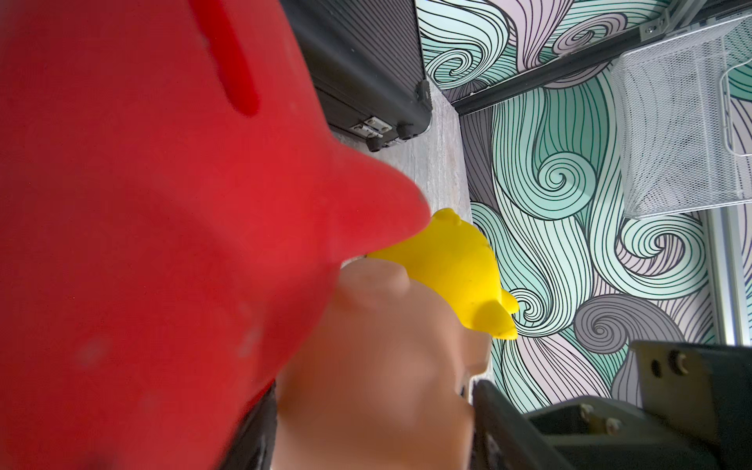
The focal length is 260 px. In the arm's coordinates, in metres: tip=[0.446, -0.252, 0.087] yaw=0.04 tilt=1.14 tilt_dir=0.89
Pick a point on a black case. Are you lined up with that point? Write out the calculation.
Black case: at (358, 40)
Going straight down, the gripper lands at: (370, 389)
Error right in the picture: about 0.006 m (measured parallel to the ground, though from here the point appears left of the landing spot)
Error up in the picture: about 0.171 m
Picture right, in the arm's axes = (cos(yaw), sin(yaw)) = (cos(0.04), sin(0.04)) = (0.999, 0.040)
Picture up, in the arm's axes = (-sin(yaw), cos(yaw)) = (-0.040, 0.999)
Move = error right * picture right + error up * picture up = 0.006 * (0.999, 0.040) + 0.171 * (-0.040, 0.999) = (-0.001, 0.171) m
Goal = tip + move = (0.446, -0.252) + (-0.001, 0.171) = (0.445, -0.081) m
Length of the move = sqrt((-0.001)^2 + 0.171^2) = 0.171 m
Lined up (within 0.02 m)? 0.171 >= 0.02, so no
